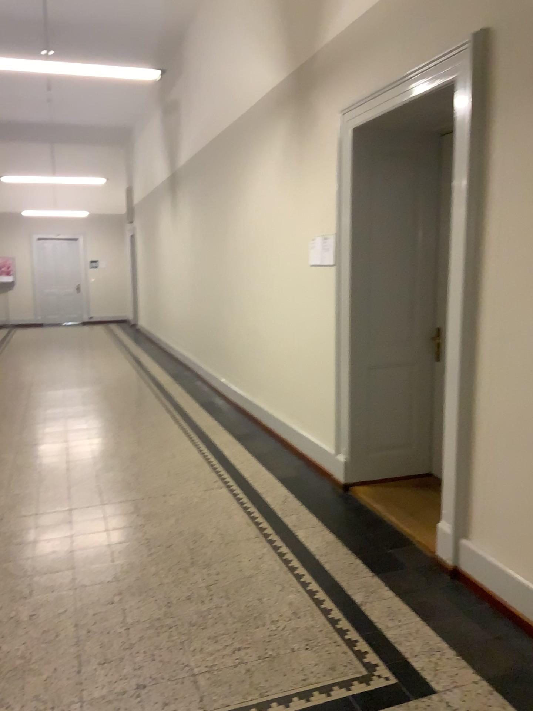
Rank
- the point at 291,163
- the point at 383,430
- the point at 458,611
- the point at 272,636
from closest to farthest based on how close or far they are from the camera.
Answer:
the point at 272,636
the point at 458,611
the point at 383,430
the point at 291,163

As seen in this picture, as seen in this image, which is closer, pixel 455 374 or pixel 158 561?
pixel 455 374

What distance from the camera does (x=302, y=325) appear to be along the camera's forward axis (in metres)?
4.68

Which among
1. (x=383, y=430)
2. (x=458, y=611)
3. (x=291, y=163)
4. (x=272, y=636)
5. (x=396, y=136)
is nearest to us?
(x=272, y=636)

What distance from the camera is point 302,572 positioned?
9.57 ft

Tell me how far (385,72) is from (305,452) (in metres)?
2.69

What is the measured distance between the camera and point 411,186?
12.7 feet

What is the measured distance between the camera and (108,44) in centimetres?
418

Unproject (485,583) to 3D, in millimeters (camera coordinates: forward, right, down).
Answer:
(2699, 1005, 1073)

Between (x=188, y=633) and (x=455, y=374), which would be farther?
(x=455, y=374)

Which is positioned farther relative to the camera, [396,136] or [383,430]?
[383,430]

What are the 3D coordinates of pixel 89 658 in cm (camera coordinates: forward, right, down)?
(230, -68, 120)

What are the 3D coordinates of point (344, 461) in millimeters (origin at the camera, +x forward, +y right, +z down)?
(3953, 526, 756)

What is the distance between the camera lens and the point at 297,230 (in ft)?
15.3

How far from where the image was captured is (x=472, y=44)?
2633 millimetres

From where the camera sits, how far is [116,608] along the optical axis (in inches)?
103

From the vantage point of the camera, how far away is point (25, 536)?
335 cm

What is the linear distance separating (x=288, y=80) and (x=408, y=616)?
3.95 meters

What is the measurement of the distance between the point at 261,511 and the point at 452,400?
57.0 inches

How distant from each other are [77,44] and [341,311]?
2527mm

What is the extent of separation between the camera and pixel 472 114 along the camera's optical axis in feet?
8.69

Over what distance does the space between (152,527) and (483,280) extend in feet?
7.37

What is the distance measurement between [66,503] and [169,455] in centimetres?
102
